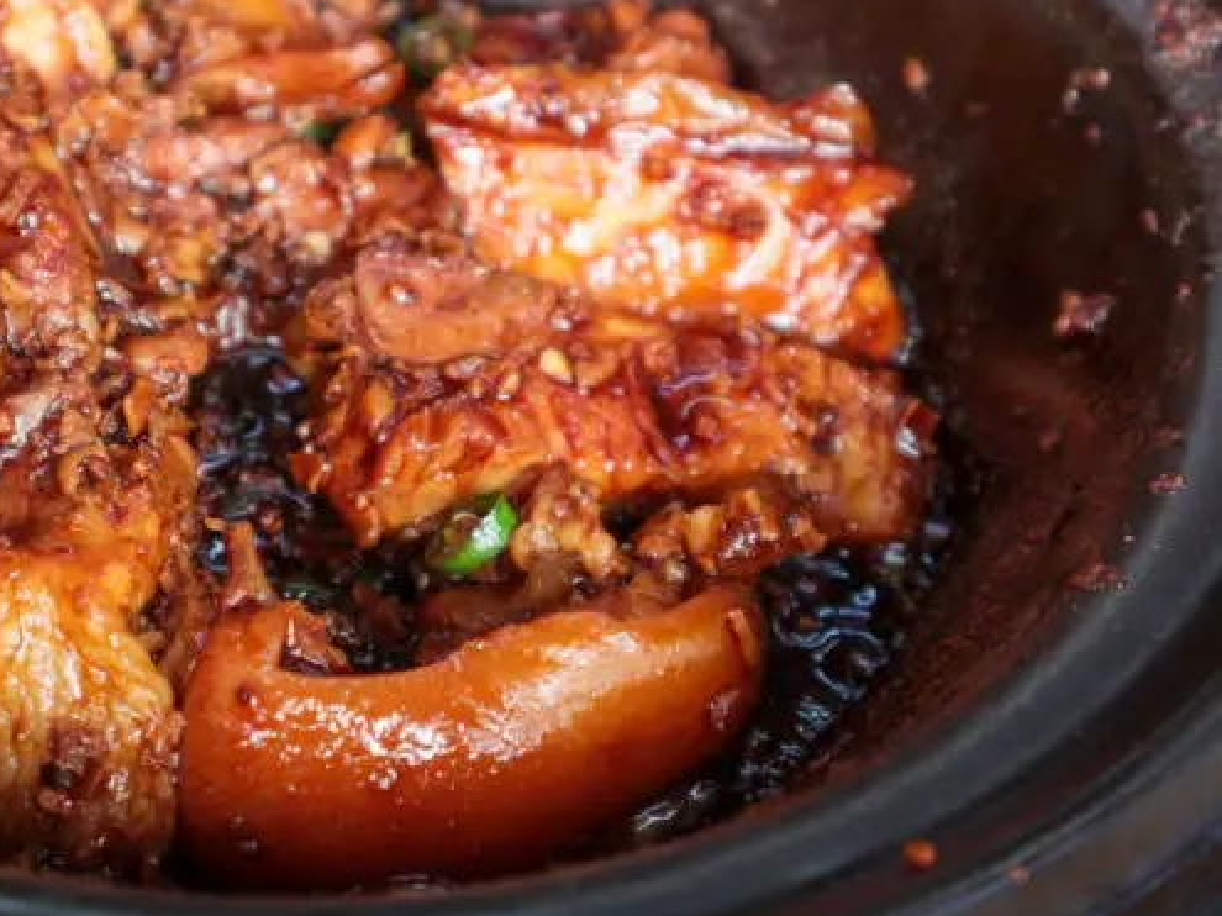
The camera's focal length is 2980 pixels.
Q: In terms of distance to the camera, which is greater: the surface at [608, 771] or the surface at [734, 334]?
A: the surface at [734, 334]
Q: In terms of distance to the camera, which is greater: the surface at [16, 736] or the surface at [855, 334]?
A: the surface at [855, 334]
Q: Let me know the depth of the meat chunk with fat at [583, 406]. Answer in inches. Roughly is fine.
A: 12in
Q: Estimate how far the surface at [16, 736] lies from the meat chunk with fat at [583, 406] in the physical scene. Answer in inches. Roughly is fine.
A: 3in
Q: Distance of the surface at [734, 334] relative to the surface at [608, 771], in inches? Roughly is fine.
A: 3in
